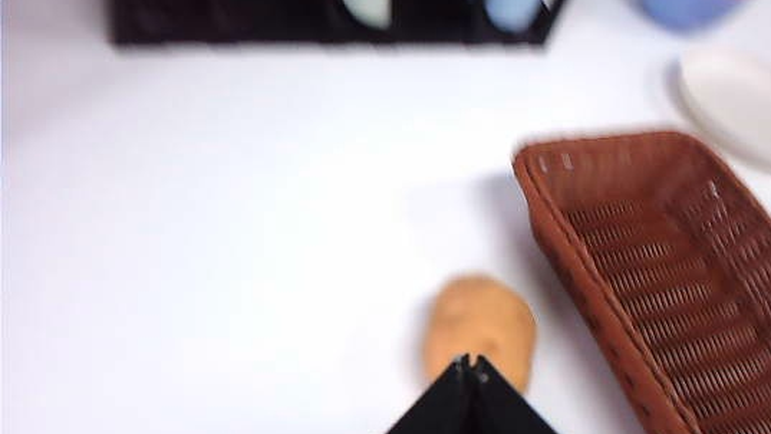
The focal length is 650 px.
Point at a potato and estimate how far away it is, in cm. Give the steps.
Position in the image: (481, 324)
Edges: (423, 326), (538, 336)
Span in the image = √((538 − 423)² + (336 − 326)²) = 115 px
Actual span ≈ 6.6 cm
Distance = focal length × actual span / span in the image = 650 × 6.6 / 115 = 37.3 cm
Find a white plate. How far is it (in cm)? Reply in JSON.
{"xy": [758, 109], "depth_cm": 72.2}
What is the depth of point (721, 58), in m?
0.749
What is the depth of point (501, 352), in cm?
34.7
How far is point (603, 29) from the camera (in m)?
0.747
